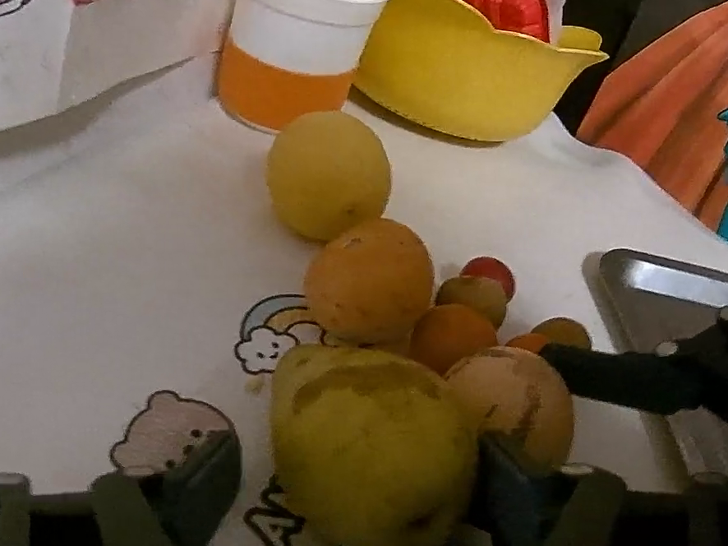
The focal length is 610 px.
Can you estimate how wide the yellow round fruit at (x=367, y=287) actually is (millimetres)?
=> 47mm.
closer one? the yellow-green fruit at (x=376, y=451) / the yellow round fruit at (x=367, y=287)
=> The yellow-green fruit.
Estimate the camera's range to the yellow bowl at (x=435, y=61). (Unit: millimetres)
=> 347mm.
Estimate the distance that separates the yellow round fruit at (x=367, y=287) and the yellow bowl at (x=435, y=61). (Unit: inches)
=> 8.0in.
